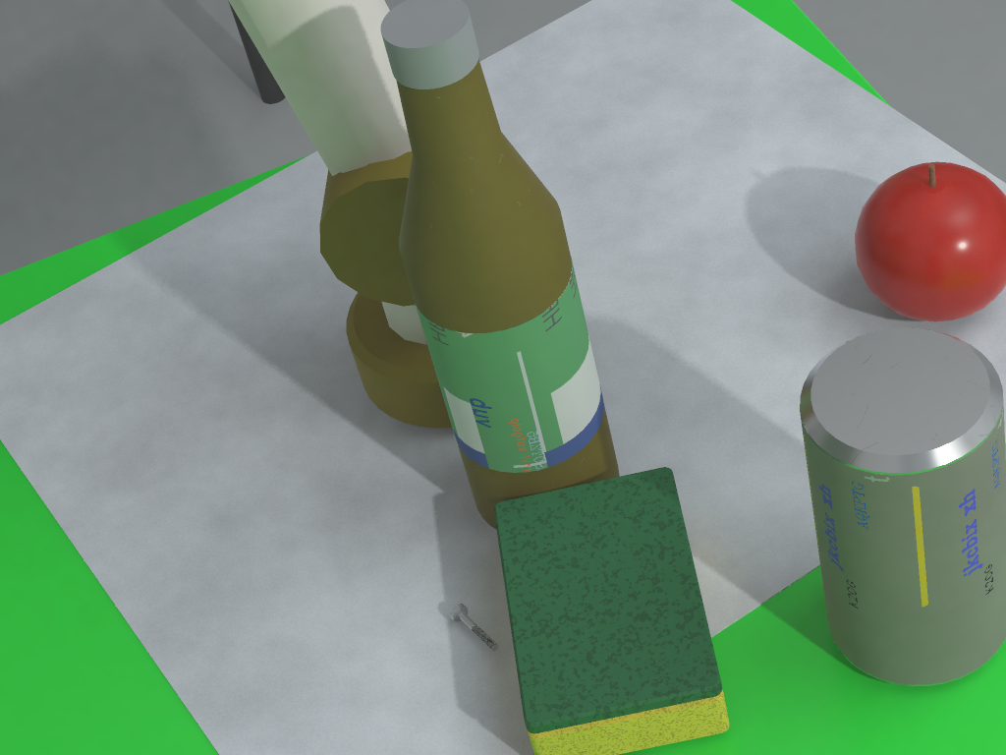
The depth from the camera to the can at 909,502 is 0.69 m.
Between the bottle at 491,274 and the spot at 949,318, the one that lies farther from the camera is the spot at 949,318.
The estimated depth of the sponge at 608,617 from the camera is 0.77 m.
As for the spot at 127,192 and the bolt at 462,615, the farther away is the spot at 127,192.
